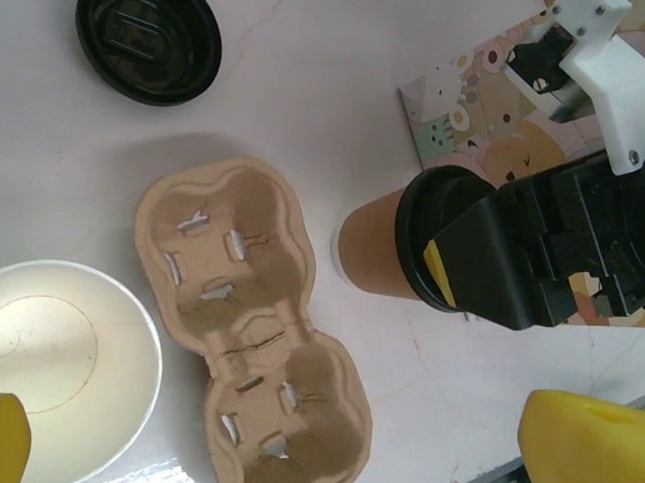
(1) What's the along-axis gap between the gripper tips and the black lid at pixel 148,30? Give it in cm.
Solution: approx. 26.2 cm
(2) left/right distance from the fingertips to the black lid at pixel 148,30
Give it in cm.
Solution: 7.6 cm left
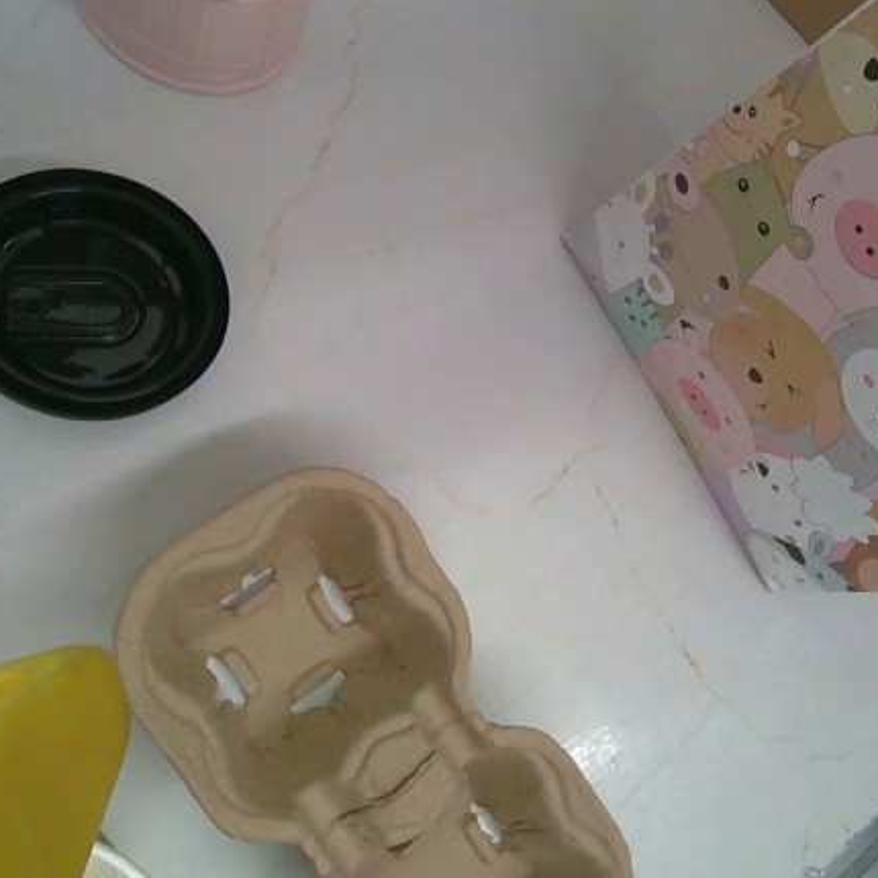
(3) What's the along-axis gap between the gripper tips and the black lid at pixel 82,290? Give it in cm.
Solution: approx. 20.2 cm
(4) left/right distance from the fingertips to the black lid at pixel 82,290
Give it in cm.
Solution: 15.7 cm left
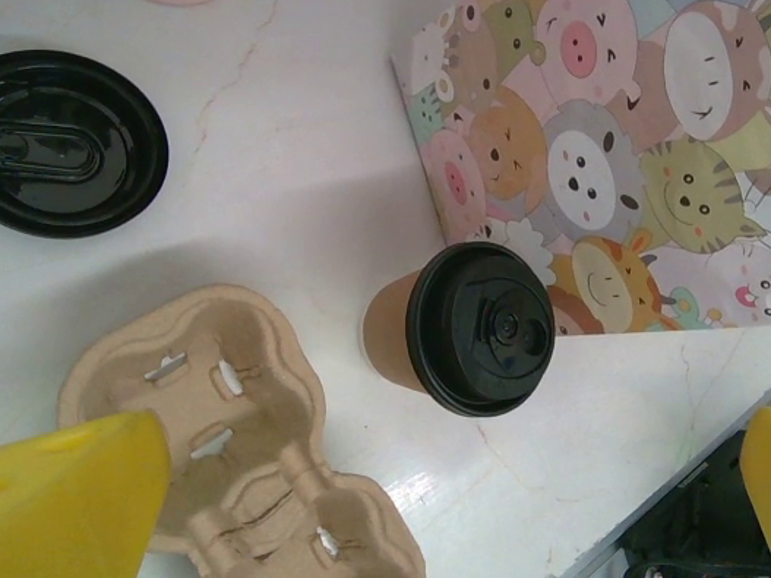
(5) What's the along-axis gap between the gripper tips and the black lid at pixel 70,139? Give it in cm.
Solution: approx. 20.0 cm
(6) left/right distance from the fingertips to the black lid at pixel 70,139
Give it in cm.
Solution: 18.6 cm left
